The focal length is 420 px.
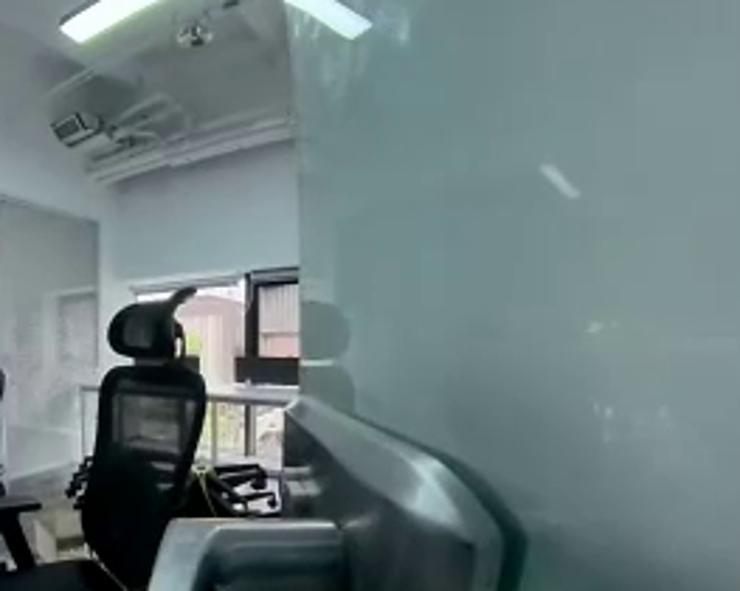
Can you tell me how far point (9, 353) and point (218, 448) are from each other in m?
2.06

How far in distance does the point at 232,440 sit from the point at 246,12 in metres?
3.59

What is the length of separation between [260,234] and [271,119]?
98.3 cm

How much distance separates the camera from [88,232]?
11.898ft

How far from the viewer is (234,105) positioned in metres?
3.79

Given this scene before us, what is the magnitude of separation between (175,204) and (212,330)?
1.33 m

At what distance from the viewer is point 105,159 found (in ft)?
12.15

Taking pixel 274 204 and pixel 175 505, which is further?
pixel 274 204

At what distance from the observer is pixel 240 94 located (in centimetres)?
378.4

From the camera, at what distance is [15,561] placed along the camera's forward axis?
2.407 feet

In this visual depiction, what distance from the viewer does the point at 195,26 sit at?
226.3 cm

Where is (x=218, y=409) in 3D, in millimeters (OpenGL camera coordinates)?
(-1294, -990, -3500)

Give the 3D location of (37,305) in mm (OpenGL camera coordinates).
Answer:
(-2799, 39, -2947)

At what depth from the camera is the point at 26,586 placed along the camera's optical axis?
699 mm

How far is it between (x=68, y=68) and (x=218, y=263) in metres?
2.35

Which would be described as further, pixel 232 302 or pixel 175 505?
pixel 232 302

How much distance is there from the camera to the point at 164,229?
12.990ft

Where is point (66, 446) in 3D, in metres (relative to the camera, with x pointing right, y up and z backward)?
(-2.706, -1.332, -3.025)

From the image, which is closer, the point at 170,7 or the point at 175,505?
the point at 175,505

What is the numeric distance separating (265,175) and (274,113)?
22.65 inches

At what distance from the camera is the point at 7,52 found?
266.7 cm
